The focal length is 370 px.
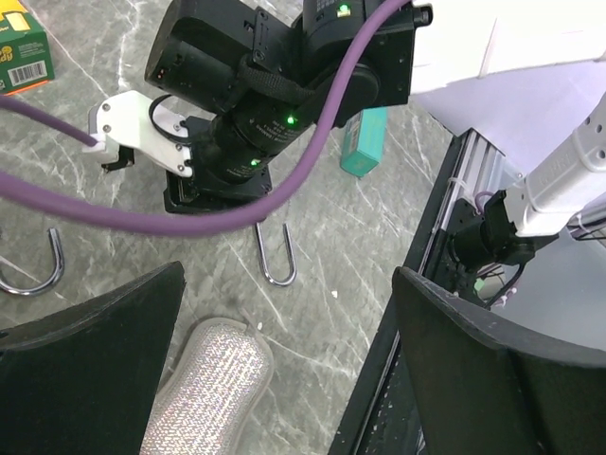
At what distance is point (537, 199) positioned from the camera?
409 mm

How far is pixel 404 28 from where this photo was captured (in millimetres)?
193

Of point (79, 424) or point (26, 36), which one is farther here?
point (26, 36)

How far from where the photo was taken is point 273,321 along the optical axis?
0.416m

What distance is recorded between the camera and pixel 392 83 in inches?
8.77

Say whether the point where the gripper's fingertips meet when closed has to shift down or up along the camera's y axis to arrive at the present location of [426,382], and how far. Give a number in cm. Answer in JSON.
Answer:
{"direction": "down", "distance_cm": 2.7}

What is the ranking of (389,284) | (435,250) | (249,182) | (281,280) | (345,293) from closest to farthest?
1. (249,182)
2. (281,280)
3. (345,293)
4. (389,284)
5. (435,250)

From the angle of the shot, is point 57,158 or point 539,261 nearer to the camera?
point 57,158

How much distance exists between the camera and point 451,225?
1.946 ft

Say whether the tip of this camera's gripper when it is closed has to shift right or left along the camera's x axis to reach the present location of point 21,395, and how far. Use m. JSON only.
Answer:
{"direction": "left", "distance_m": 0.044}

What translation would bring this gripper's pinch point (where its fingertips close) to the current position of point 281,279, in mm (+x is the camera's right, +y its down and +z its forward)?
(-18, 41, 291)

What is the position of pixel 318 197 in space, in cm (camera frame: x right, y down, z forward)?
(2.3, -4.4, 50.9)

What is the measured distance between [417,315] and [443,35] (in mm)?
164

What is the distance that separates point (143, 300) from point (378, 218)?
18.05 inches

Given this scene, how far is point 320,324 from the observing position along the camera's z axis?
0.440m

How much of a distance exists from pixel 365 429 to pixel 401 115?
19.77 inches

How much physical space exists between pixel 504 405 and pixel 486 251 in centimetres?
50.7

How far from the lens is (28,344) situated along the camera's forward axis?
0.230 ft

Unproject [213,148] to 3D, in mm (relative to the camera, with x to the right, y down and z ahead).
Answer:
(-72, -66, 300)

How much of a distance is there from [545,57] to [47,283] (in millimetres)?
423

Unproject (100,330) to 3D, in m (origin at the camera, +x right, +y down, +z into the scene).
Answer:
(-0.049, 0.024, 0.090)

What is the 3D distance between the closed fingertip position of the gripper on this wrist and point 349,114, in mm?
126

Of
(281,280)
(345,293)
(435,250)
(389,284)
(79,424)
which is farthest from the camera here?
(435,250)

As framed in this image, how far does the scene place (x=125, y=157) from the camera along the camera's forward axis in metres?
0.286

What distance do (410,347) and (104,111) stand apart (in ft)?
0.890

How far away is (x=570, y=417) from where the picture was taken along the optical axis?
5.4 centimetres

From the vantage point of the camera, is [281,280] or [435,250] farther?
[435,250]
